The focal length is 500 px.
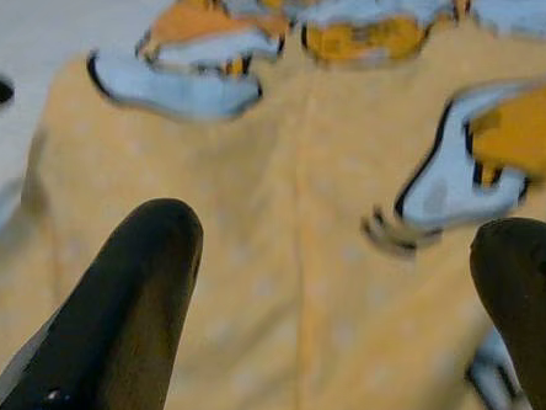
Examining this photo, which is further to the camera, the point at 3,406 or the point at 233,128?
the point at 233,128

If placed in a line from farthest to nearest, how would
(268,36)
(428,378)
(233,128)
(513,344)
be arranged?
(268,36) > (233,128) > (428,378) > (513,344)

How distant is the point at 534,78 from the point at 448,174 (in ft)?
0.510

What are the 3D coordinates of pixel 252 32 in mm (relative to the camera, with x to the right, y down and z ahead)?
(-21, -179, 517)

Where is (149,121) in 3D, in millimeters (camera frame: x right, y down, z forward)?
(-76, -51, 312)

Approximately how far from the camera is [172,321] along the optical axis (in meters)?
0.090

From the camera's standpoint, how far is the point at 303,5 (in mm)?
572

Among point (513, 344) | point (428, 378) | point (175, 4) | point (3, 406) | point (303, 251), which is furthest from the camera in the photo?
point (175, 4)

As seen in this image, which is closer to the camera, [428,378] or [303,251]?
[428,378]

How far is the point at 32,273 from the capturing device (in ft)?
0.901

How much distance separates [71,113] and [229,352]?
0.196 meters

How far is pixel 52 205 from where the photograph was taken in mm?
297

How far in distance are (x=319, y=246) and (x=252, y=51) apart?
0.896 feet

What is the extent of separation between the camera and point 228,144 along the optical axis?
13.11 inches

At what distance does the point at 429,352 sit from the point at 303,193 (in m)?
0.121

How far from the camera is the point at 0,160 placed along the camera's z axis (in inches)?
15.86

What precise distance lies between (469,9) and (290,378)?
0.466 m

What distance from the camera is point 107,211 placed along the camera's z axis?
0.919ft

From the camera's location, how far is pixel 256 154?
1.097 feet

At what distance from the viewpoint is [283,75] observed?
42.4 centimetres

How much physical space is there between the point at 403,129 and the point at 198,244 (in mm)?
272

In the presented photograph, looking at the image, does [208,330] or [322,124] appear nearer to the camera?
[208,330]

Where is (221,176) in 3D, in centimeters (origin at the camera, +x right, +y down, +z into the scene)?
(-3.1, -1.7, 30.8)
